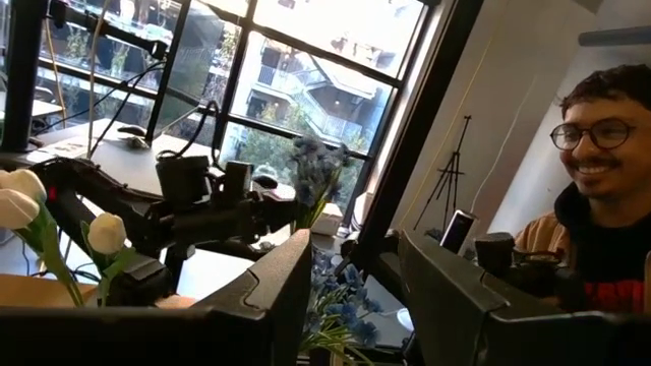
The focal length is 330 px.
camera-to-spot at pixel (x=47, y=137) distance (feet): 3
the spot at pixel (x=520, y=159) z-depth (feet): 11
dist the spot at pixel (x=539, y=138) to the spot at pixel (x=201, y=36) (feet): 11
depth reading for the spot at pixel (x=415, y=207) (feet): 12
range to the spot at pixel (x=539, y=138) (feet): 10
the spot at pixel (x=378, y=25) range from camera (feet): 10
nearer item, the spot at pixel (x=210, y=47) vs the spot at pixel (x=201, y=36): spot at pixel (x=201, y=36)
